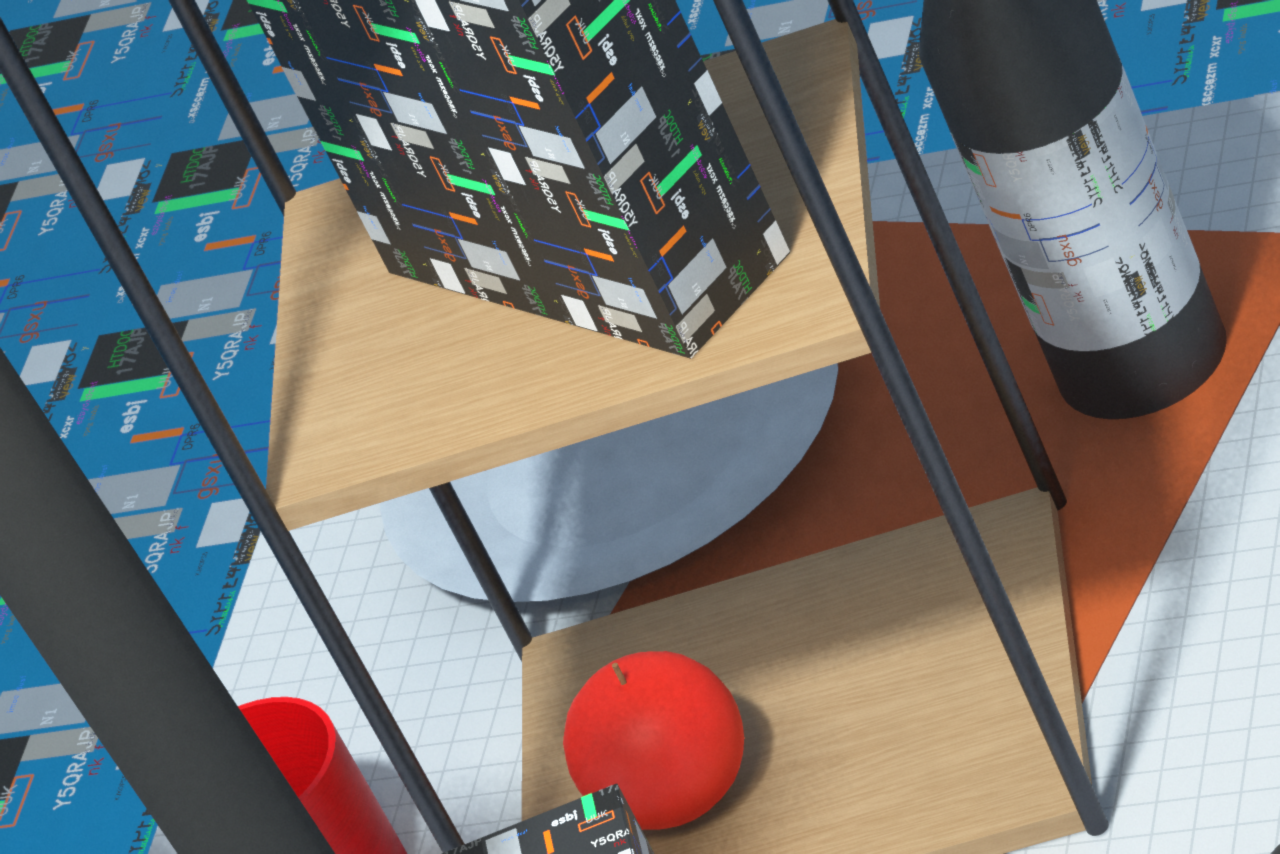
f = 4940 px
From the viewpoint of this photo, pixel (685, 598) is 2.10 meters away.
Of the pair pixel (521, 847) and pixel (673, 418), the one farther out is pixel (673, 418).
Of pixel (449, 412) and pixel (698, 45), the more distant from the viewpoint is pixel (698, 45).
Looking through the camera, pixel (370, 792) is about 2.03 meters away.
